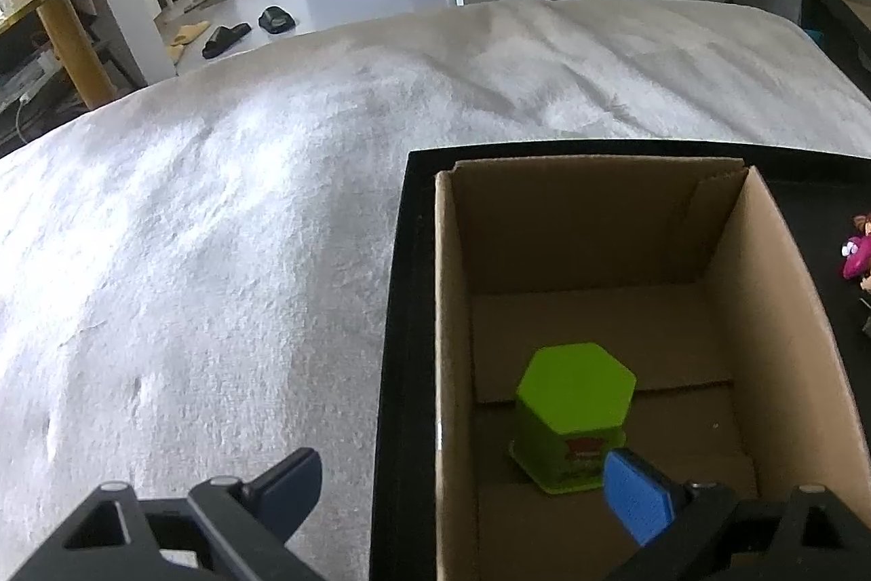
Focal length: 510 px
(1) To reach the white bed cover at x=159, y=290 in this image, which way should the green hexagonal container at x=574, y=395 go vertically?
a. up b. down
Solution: a
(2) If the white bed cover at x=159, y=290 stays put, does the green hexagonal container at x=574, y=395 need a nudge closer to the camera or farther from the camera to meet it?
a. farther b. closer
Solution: a
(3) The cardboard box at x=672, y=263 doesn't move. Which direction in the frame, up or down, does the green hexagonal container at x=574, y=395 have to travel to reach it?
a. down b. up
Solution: b
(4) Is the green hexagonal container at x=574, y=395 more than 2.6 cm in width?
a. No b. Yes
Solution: b
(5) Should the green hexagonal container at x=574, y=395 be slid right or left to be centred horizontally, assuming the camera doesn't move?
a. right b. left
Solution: b
